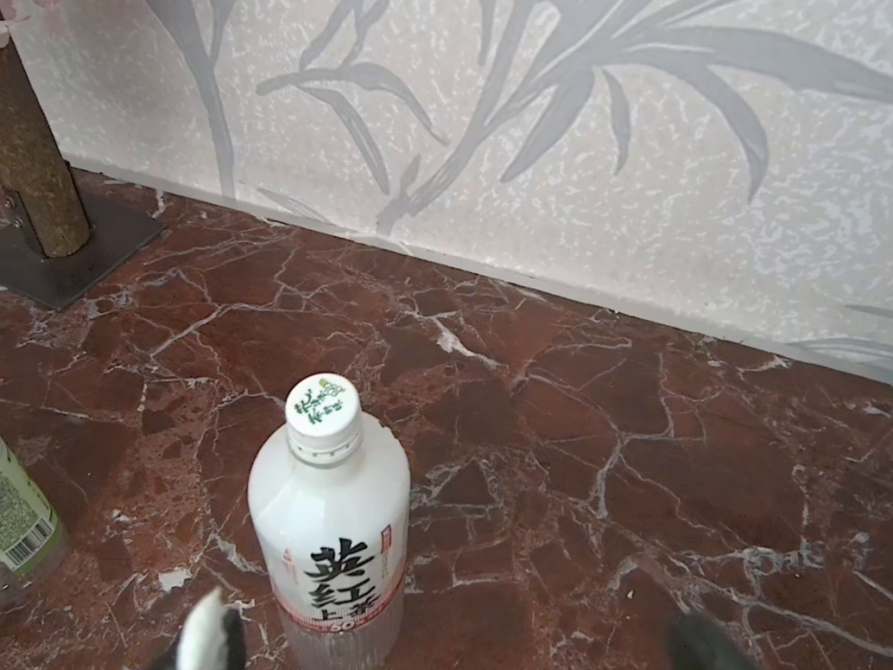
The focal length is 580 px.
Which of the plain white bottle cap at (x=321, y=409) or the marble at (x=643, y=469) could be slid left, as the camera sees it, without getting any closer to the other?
the plain white bottle cap
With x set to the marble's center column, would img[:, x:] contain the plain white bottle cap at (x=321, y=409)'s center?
no
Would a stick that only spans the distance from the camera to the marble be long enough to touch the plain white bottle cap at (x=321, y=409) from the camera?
yes
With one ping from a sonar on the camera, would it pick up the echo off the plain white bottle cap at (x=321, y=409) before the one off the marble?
yes
